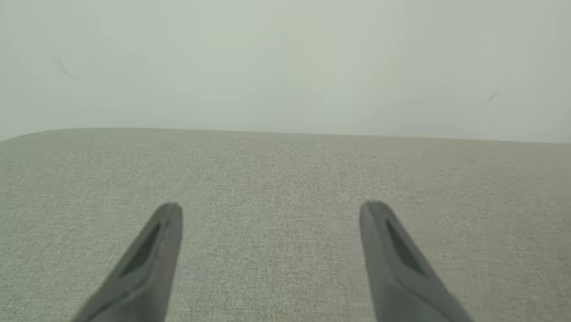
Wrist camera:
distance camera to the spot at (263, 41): 24 inches
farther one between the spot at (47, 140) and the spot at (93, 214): the spot at (47, 140)
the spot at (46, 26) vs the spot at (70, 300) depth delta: 14 inches
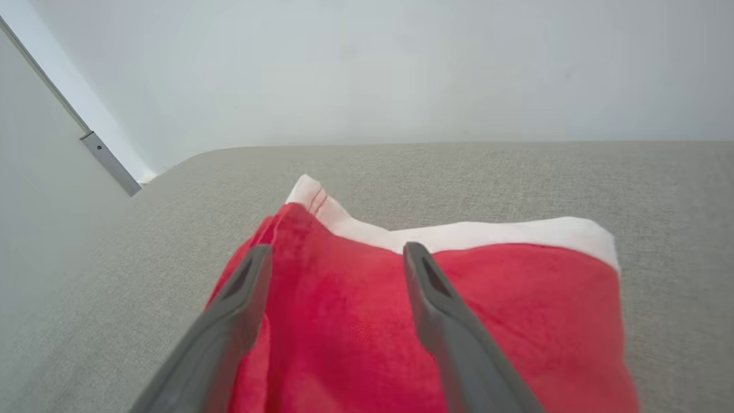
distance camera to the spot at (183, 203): 16 inches
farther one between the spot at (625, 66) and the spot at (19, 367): the spot at (625, 66)
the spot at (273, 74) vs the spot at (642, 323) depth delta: 18 inches
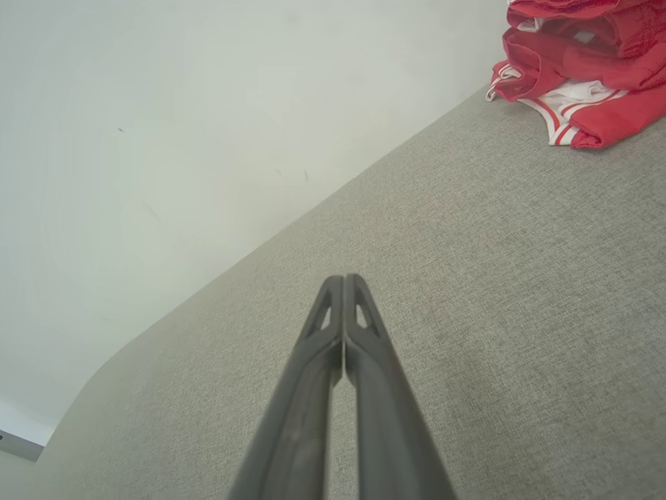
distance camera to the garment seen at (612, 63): 8 inches
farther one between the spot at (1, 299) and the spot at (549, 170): the spot at (1, 299)
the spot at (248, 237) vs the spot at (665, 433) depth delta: 23 inches
